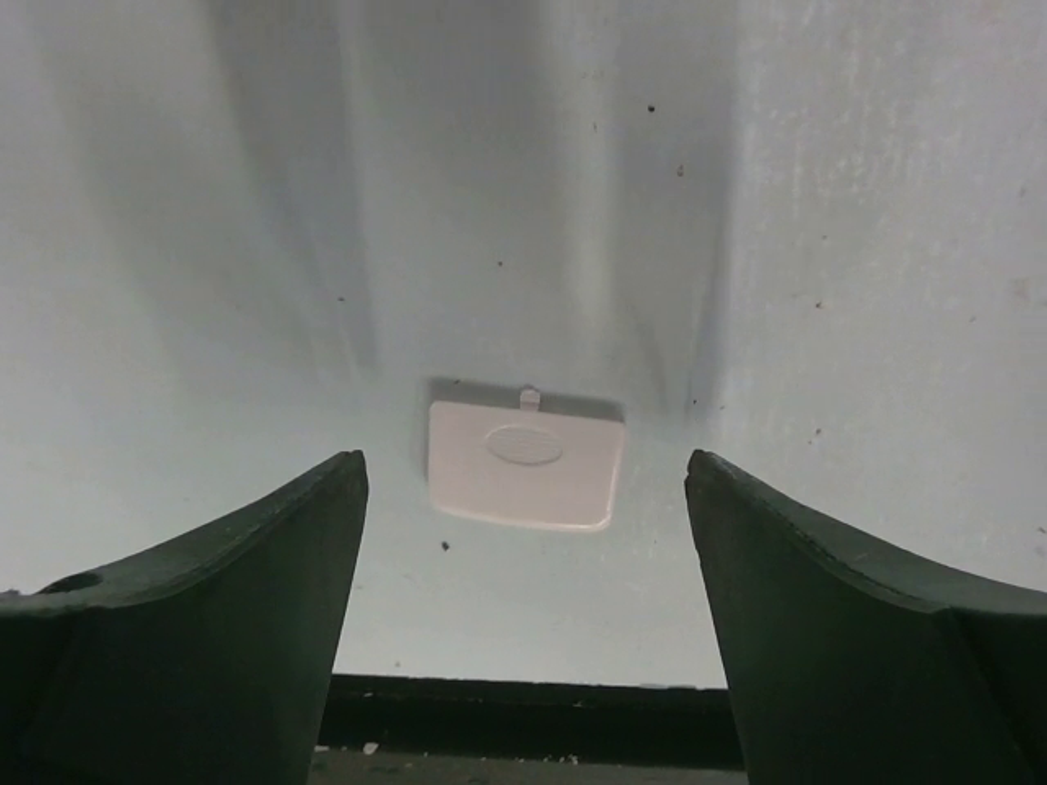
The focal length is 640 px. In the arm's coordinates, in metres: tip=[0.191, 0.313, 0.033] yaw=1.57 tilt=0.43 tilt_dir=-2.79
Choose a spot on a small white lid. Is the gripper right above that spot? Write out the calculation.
Small white lid: pixel (529, 466)
Going straight down, the gripper lands at: (536, 432)
Offset right in the image ~ -0.002 m
Offset up in the image ~ -0.011 m
Image right, in the arm's axes = (cos(yaw), sin(yaw)) = (cos(1.57), sin(1.57)) = (0.001, 1.000)
Image up, in the arm's axes = (-sin(yaw), cos(yaw)) = (-1.000, 0.001)
Move = offset right * image right + offset up * image up = -0.002 * (0.001, 1.000) + (-0.011) * (-1.000, 0.001) = (0.011, -0.002) m
Goal = tip + move = (0.191, 0.313) + (0.011, -0.002) = (0.202, 0.311) m
Distance to move = sqrt(0.011**2 + (-0.002)**2) = 0.011 m
Lined up (within 0.02 m)? 0.011 < 0.02, so yes
